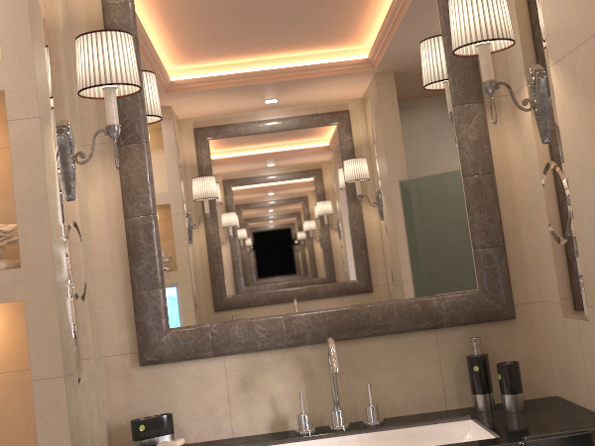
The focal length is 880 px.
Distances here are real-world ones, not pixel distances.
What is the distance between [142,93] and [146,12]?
0.84 feet

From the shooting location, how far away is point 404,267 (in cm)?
266

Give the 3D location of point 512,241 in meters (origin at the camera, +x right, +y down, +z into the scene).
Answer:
(0.65, 0.06, 2.69)

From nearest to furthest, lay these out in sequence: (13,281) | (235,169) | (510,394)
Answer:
(13,281) < (510,394) < (235,169)

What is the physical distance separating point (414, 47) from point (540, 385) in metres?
1.09

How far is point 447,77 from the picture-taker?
2.69 m

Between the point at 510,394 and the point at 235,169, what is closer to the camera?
the point at 510,394

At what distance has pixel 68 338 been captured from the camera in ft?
7.29

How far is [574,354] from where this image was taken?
2.47m

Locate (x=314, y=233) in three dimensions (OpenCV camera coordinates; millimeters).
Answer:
(52, 31, 2651)

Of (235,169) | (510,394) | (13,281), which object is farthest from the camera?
(235,169)

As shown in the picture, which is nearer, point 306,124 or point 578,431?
point 578,431

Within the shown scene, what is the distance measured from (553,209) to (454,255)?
0.34 metres

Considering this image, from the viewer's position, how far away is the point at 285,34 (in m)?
2.68

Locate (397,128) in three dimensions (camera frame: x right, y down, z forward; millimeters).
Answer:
(304, -289, 2678)

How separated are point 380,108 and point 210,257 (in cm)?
69

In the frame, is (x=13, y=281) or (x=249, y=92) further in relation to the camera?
(x=249, y=92)

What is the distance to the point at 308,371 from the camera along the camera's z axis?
2.65 meters

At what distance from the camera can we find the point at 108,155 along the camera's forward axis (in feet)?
8.74

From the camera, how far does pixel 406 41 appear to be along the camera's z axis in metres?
2.69

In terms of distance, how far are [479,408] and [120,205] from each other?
121 cm

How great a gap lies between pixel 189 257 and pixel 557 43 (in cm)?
121

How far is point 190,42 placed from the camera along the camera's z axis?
2.67 m
